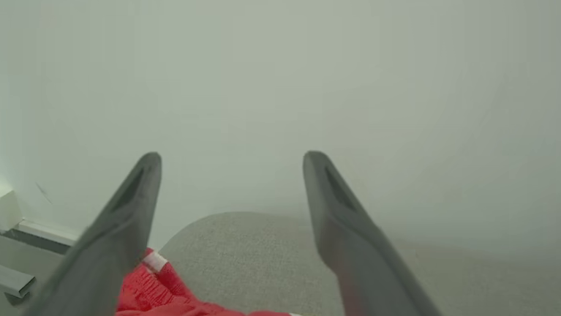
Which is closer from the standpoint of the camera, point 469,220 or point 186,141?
point 469,220

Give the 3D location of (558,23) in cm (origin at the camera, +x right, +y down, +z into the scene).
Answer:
(28.2, -13.7, 38.8)

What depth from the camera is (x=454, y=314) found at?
0.294m

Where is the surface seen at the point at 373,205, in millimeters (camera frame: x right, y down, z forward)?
(128, 65, 515)

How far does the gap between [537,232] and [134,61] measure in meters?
0.594

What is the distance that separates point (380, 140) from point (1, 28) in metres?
0.667

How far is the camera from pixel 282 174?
530 mm

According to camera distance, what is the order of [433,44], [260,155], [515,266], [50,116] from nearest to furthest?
[515,266], [433,44], [260,155], [50,116]

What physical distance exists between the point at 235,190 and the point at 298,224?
17.7 cm

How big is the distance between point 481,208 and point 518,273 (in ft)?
0.483

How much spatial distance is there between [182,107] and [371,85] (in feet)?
0.891

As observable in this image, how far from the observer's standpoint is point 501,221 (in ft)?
1.579

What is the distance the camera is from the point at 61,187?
668mm

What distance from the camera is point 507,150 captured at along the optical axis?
1.466 feet

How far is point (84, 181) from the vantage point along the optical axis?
0.643m

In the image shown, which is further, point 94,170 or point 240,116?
point 94,170

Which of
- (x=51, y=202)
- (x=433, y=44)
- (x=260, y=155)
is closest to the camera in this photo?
(x=433, y=44)

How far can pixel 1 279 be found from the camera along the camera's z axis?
2.006 feet

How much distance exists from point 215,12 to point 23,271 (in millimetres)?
666

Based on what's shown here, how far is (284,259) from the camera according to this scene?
34.8 cm

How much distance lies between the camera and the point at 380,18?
423mm

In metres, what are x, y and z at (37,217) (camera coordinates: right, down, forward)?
(-0.546, 0.136, 0.726)

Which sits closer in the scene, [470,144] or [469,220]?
[470,144]
